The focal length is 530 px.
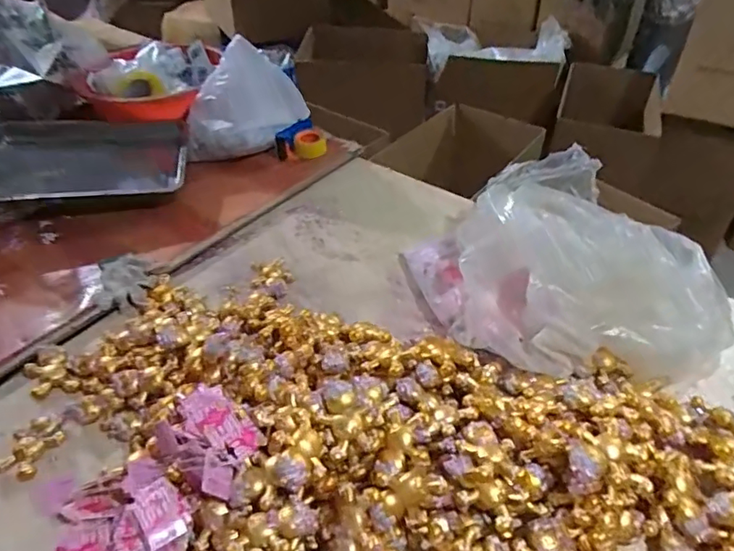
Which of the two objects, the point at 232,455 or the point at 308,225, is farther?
the point at 308,225

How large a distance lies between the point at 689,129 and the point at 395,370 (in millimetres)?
1775

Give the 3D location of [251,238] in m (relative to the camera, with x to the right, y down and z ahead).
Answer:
(-0.264, -0.086, 1.222)

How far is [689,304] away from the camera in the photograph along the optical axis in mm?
878

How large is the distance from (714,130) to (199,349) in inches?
78.98

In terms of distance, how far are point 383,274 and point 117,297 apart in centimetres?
55.0

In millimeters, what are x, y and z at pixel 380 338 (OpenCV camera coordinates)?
(22, 108, 908)

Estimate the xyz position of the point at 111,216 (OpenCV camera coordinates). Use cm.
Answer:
(-63.0, -14.5, 131.4)

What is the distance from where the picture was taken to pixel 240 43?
4.786 feet

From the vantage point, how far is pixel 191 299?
3.333 ft

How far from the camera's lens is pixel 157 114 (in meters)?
1.506

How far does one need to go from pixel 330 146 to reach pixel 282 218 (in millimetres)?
340

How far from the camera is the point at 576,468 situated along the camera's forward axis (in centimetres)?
67.8

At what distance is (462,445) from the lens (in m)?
0.723

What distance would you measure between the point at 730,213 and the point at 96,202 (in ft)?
7.558

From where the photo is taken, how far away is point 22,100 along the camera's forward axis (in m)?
1.482

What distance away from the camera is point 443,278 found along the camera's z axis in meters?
1.004

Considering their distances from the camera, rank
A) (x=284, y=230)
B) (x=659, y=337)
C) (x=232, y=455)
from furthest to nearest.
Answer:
(x=284, y=230) → (x=659, y=337) → (x=232, y=455)

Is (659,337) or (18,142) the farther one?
(18,142)

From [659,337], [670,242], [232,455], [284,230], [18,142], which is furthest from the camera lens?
[18,142]

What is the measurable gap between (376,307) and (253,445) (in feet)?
1.386

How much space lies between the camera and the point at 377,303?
1075 mm

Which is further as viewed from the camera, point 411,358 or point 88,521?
point 411,358
